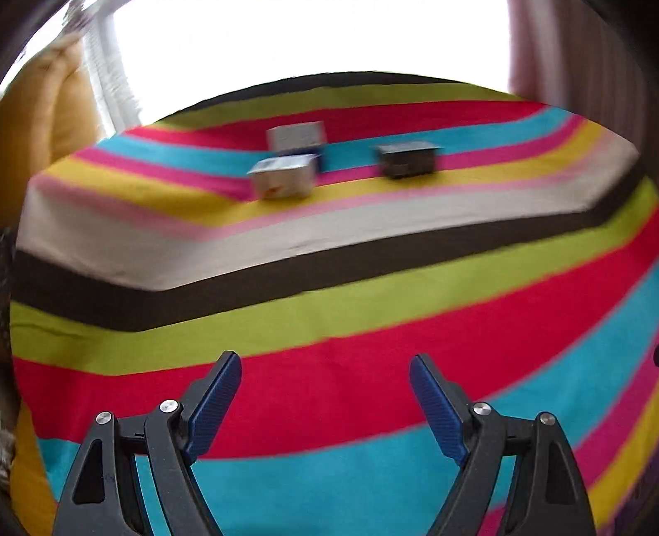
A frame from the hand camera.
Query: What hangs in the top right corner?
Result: a curtain
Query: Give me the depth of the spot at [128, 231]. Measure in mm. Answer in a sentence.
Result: From the viewpoint of this photo, the spot at [128, 231] is 189 mm away.
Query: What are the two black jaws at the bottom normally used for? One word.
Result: gripping
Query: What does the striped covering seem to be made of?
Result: woven fabric
